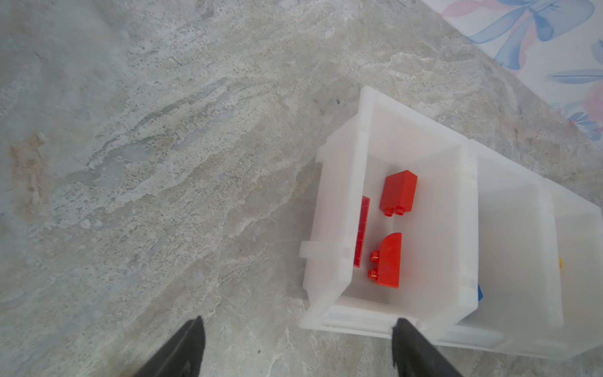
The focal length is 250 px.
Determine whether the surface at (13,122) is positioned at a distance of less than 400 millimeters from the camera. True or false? true
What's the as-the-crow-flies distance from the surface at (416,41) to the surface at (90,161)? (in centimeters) In the real scene, the surface at (416,41) and the surface at (90,161) are separated by 40.9 centimeters, point to point.
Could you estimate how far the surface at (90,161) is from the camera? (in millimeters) The depth of the surface at (90,161) is 185 millimeters.
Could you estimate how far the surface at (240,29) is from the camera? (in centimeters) The distance between the lens and the surface at (240,29) is 25.4 centimeters.
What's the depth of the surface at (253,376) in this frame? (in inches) The surface at (253,376) lies at roughly 8.0 inches from the camera.
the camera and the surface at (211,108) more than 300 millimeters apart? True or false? false
